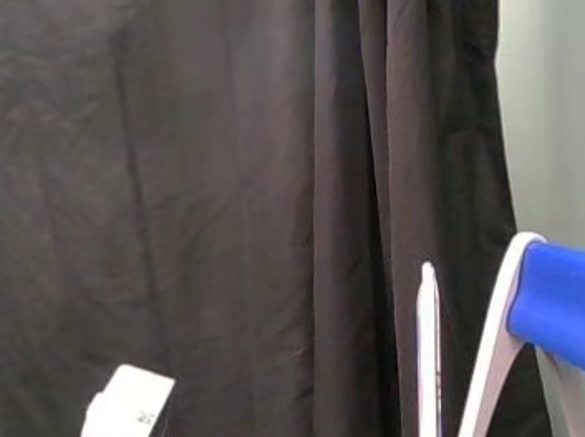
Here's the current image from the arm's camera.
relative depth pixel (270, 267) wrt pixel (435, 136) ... 26.1 cm.
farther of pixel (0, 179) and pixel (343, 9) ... Pixel (0, 179).
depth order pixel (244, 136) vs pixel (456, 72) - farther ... Pixel (244, 136).
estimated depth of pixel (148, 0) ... 121.2 cm.
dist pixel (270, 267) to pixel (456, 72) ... 45.4 cm.
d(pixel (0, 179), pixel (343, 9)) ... 72.9 cm.
